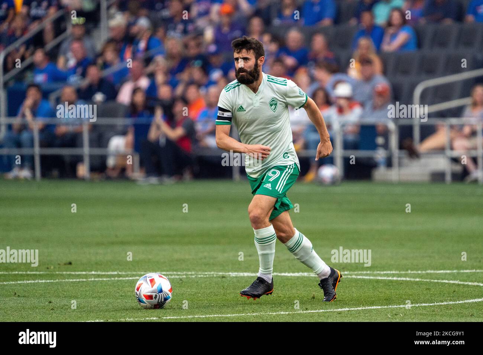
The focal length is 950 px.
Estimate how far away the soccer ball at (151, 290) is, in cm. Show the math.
Endpoints: (134, 290), (172, 290)
Actual span ≈ 31.0 cm
Apparent span = 172 - 134 = 38 px
Depth = focal length * actual span / apparent span = 950 * 31.0 / 38 = 775.0 cm
